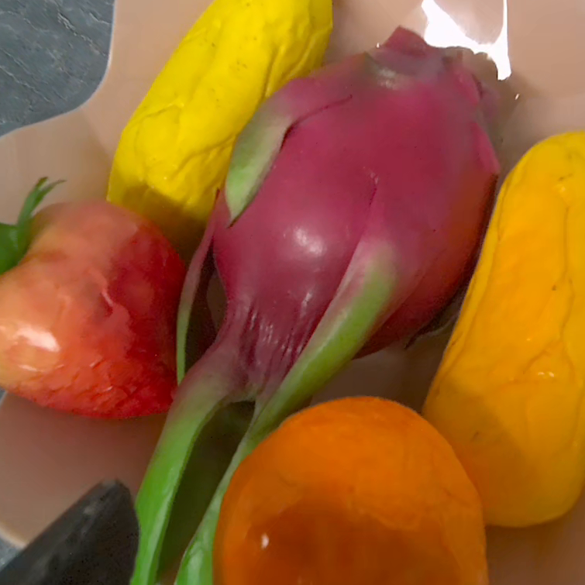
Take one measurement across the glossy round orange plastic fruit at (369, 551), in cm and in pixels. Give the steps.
True size ~ 5.4 cm
Edge pixels: (215, 551), (485, 551)
Size in the image = 485 - 215 = 270 px
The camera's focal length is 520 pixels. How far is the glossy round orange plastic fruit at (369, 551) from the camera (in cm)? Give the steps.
Depth = focal length * true size / size in the image = 520 * 5.4 / 270 = 10.4 cm
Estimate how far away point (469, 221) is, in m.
0.156
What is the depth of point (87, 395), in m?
0.143
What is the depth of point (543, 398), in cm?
13.2
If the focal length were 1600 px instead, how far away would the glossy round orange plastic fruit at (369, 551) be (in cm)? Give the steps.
Depth = focal length * true size / size in the image = 1600 * 5.4 / 270 = 32.0 cm
